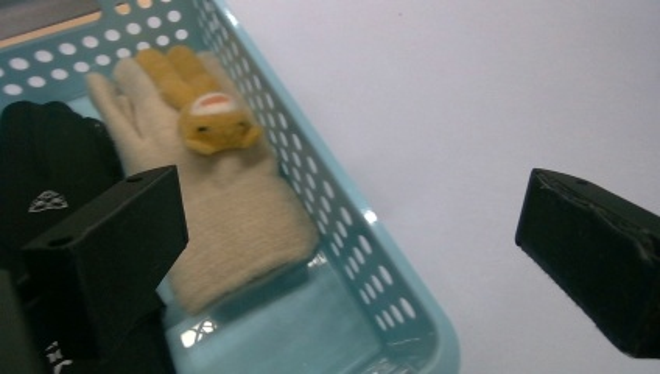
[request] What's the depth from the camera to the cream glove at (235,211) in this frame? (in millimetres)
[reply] 174 mm
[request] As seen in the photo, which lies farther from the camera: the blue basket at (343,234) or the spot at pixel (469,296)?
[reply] the spot at pixel (469,296)
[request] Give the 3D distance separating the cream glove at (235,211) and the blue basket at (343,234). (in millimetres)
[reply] 57 mm
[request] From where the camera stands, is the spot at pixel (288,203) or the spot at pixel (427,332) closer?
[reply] the spot at pixel (427,332)
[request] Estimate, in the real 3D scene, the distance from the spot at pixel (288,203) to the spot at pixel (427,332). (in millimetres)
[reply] 93 mm
